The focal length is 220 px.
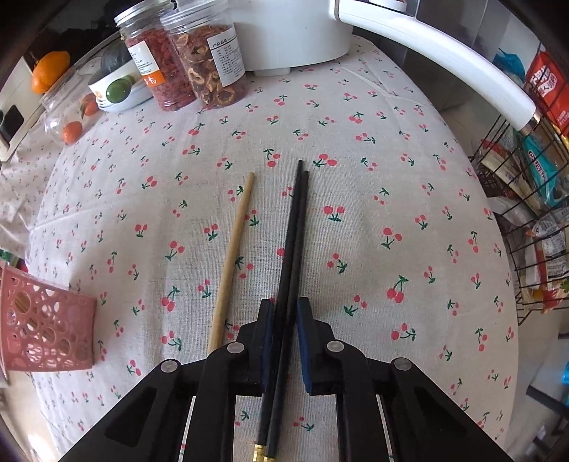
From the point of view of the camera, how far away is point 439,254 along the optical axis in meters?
0.127

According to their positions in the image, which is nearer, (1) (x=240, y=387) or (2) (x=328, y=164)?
(1) (x=240, y=387)

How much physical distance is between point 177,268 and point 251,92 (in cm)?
18.8

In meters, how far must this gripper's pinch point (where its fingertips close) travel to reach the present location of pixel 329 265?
0.037

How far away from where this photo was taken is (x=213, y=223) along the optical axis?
0.144m

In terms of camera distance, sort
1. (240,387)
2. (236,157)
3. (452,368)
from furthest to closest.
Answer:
1. (236,157)
2. (452,368)
3. (240,387)

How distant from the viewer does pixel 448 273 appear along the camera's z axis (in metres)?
0.123

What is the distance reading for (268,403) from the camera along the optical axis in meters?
0.106

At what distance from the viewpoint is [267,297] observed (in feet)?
0.420

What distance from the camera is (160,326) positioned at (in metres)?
0.125

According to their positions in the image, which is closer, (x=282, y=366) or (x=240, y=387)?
(x=240, y=387)

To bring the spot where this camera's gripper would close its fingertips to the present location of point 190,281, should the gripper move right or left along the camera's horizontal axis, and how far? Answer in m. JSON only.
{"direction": "left", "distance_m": 0.064}

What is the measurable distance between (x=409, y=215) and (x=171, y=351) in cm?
18.9

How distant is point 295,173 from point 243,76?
12.7cm

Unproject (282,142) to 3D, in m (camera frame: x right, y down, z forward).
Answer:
(-0.003, -0.086, 0.161)

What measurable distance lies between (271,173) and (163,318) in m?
0.127

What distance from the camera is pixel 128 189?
0.159 metres

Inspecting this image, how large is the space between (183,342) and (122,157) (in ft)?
0.657

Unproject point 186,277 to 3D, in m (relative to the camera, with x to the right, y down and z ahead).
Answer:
(-0.066, 0.018, 0.134)

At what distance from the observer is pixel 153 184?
0.517 ft

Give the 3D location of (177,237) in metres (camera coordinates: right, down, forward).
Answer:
(-0.078, -0.009, 0.143)

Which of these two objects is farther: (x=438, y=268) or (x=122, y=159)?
(x=122, y=159)

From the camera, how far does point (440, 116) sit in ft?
0.564

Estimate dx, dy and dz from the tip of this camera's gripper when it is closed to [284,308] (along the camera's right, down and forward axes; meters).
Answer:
(-0.002, -0.003, -0.005)

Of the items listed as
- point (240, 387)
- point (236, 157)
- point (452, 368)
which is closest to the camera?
point (240, 387)

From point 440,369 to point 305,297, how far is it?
0.108m

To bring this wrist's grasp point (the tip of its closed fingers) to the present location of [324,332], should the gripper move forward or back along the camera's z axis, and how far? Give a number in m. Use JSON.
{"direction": "back", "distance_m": 0.037}
